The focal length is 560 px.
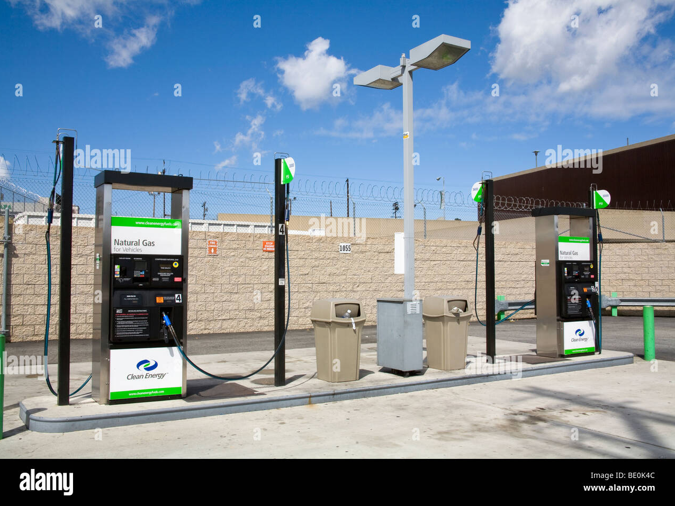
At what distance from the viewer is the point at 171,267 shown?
6780 millimetres

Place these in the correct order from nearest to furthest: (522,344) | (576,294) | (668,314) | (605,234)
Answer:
(576,294) < (522,344) < (668,314) < (605,234)

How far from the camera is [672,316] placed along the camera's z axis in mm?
18896

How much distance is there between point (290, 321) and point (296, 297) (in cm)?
71

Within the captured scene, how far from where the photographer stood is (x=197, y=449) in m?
5.18

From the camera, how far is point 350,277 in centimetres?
1562

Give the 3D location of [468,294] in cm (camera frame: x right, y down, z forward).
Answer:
(410, 129, 1747)

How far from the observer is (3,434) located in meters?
5.71

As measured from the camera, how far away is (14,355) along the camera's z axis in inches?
409

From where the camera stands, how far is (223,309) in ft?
45.7

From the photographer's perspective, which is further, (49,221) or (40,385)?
(40,385)

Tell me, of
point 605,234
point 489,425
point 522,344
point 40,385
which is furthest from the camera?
point 605,234

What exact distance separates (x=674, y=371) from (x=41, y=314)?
12407 mm

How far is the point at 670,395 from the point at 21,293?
1210 cm

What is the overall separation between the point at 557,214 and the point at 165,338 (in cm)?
703

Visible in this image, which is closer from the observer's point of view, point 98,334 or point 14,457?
point 14,457

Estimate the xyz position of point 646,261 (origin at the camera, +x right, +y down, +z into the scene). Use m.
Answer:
(10.71, 0.29, 19.30)

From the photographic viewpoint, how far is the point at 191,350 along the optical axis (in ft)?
37.0

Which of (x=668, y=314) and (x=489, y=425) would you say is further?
(x=668, y=314)

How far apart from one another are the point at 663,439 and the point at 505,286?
41.9ft

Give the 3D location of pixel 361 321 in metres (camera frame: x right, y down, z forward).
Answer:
(0.34, 0.97, 7.86)

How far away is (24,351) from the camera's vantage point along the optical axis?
10.8 m

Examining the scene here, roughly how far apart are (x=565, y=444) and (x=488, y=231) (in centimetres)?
444
